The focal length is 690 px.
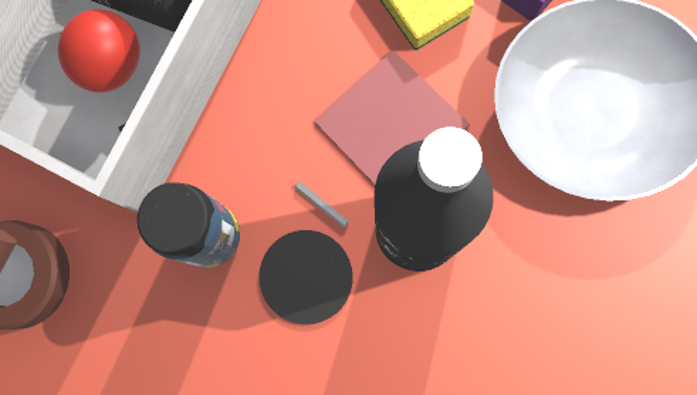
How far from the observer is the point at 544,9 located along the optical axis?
673mm

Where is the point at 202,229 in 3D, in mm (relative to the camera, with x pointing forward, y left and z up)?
(526, 113, -25)

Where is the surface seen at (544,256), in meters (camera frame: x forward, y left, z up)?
(0.638, -0.170, -0.052)

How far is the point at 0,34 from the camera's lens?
2.041ft

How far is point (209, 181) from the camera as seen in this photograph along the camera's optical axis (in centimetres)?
66.2

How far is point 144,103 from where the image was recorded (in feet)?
1.811

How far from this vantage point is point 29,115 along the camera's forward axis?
0.679 m

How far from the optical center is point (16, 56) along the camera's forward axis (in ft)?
2.158

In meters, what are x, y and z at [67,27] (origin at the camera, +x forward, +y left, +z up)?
(0.614, 0.261, 0.158)

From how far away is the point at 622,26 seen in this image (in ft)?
2.124

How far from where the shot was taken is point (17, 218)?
66.4 cm

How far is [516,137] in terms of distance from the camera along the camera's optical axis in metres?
0.632
